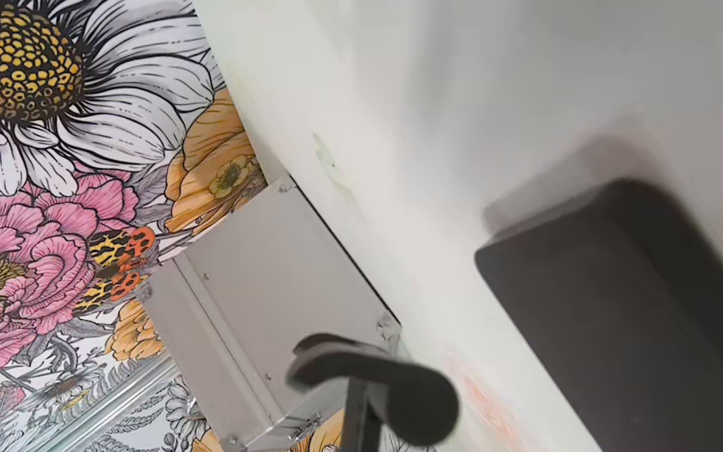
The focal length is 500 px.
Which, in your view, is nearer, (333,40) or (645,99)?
(645,99)

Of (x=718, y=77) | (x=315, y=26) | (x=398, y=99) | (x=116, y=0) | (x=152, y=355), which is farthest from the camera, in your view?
(x=152, y=355)

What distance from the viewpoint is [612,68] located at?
0.287 feet

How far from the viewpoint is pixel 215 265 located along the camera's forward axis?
0.399 metres

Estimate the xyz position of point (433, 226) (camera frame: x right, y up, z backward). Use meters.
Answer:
(0.027, -0.001, -0.203)

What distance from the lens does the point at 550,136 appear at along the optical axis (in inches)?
4.33

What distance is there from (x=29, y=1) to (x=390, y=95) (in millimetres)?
255

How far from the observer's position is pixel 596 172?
10.4 cm

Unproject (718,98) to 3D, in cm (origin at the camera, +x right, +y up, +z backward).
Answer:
(4.7, 1.5, -7.5)

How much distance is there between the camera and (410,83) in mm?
151

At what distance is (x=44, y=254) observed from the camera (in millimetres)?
451

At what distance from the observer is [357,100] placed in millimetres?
194

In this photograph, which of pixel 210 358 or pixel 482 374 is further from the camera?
pixel 210 358

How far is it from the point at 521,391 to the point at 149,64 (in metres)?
0.335

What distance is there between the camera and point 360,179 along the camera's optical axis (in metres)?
0.257

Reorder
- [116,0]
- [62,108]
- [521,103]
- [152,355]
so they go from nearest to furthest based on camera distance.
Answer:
[521,103] → [116,0] → [62,108] → [152,355]

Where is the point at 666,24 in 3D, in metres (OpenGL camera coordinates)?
(0.040, 0.025, -0.076)

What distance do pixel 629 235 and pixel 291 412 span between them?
316mm

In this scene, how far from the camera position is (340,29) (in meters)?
0.171

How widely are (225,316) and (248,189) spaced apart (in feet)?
0.801

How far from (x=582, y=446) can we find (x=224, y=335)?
0.266 metres

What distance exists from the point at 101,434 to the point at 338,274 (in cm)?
70.2

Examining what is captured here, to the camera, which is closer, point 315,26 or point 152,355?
point 315,26
